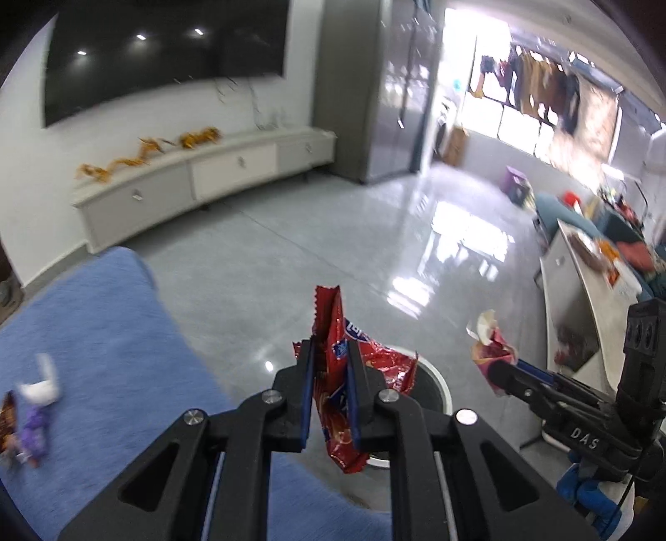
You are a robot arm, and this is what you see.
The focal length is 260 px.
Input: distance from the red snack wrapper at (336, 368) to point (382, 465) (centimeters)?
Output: They're about 32.2 centimeters apart.
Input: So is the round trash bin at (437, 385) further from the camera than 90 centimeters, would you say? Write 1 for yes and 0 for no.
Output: 0
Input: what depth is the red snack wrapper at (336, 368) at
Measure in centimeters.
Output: It's about 11.1 centimeters away.
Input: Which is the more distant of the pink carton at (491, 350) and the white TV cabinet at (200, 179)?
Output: That's the white TV cabinet.
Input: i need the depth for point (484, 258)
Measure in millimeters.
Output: 1341 millimeters from the camera.
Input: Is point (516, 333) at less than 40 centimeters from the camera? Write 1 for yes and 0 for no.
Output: 0
